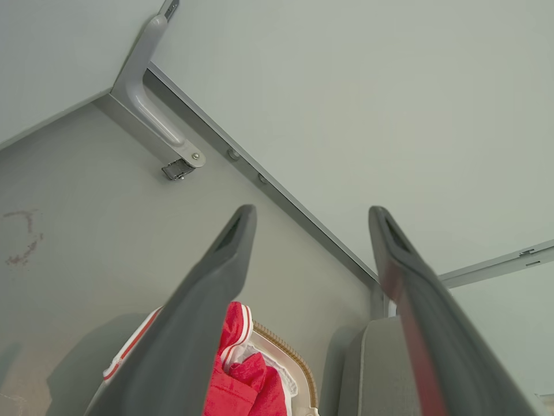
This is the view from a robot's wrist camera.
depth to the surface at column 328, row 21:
467 millimetres
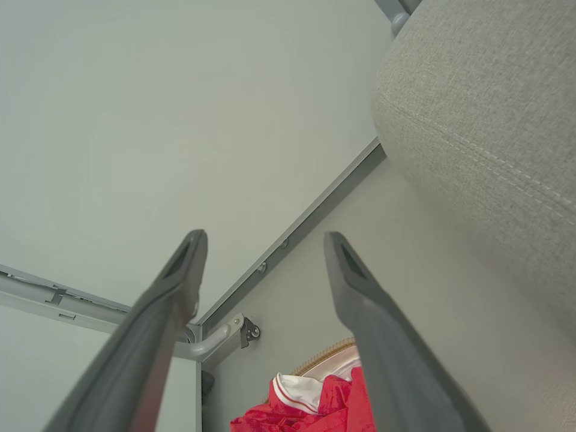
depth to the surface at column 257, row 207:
730 millimetres
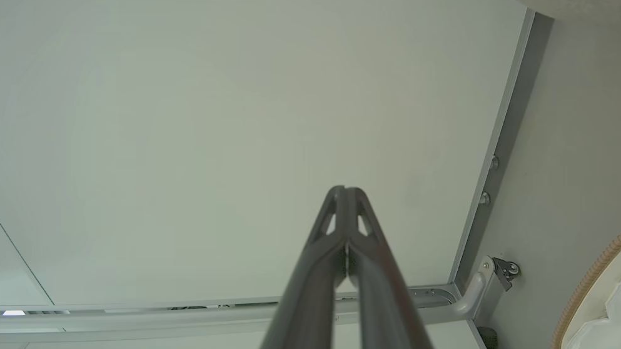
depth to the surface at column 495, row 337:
776 millimetres
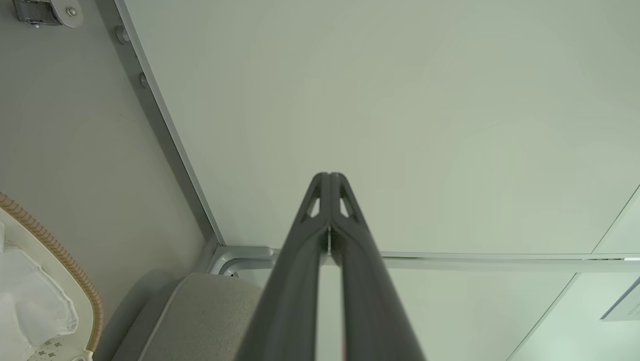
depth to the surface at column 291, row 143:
652 millimetres
